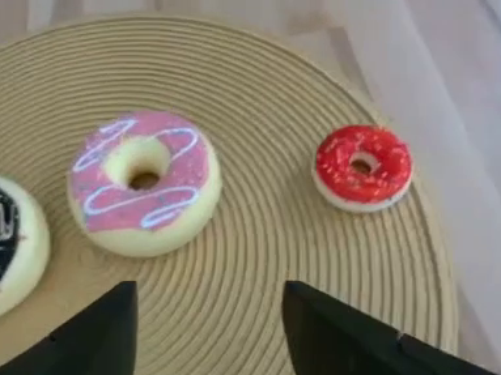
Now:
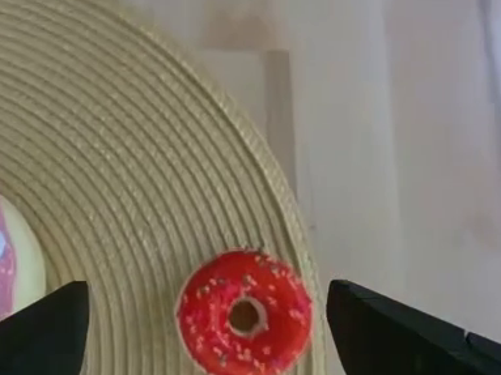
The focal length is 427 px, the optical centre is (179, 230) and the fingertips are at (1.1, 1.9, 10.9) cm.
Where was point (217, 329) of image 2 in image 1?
[346, 169]
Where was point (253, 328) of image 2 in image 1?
[370, 171]
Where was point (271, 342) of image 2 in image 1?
[386, 170]
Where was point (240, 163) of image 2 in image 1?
[329, 91]
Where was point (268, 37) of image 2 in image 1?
[326, 21]
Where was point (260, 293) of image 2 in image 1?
[369, 143]
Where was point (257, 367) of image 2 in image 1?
[381, 186]
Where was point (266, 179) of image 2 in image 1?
[350, 96]
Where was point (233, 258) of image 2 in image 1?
[344, 129]
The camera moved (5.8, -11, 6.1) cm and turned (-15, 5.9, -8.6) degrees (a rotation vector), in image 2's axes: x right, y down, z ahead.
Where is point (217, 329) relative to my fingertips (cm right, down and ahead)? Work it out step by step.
Match in image 1: (346, 169)
Lens distortion: small
Without the rotation = (346, 169) rotated by (15, -5.9, 8.6) degrees = (322, 77)
Disparity in y = 77 − 329 = -252 px
Pixels from centre = 77 − 230 = -153 px
Depth = (focal length × move down − pixels from centre × move ahead) / disparity = (427 × (-11) − (-153) × 6.1) / (-252) = (-4697 − (-933.3)) / (-252) = -3763.7 / (-252) = 14.9 cm
Right of the camera = (x − centre x) × depth / focal length = (217 − 179) × 14.9 / 427 = 1.3 cm
Down from the camera = (y − centre y) × depth / focal length = (329 − 230) × 14.9 / 427 = 3.5 cm
From the fingertips = (right, down, depth) − fingertips = (1.3, 3.5, 14.9) − (1.1, 1.9, 10.9) = (0.2, 1.6, 4.0) cm
Between the fingers? no
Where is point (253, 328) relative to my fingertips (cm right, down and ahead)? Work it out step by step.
Match in image 1: (370, 171)
Lens distortion: small
Without the rotation = (370, 171) rotated by (15, -5.9, 8.6) degrees = (345, 83)
Disparity in y = 83 − 328 = -245 px
Pixels from centre = 83 − 230 = -147 px
Depth = (focal length × move down − pixels from centre × move ahead) / disparity = (427 × (-11) − (-147) × 6.1) / (-245) = (-4697 − (-896.7)) / (-245) = -3800.3 / (-245) = 15.5 cm
Right of the camera = (x − centre x) × depth / focal length = (253 − 179) × 15.5 / 427 = 2.7 cm
Down from the camera = (y − centre y) × depth / focal length = (328 − 230) × 15.5 / 427 = 3.6 cm
From the fingertips = (right, down, depth) − fingertips = (2.7, 3.6, 15.5) − (1.1, 1.9, 10.9) = (1.6, 1.7, 4.6) cm
Between the fingers? no
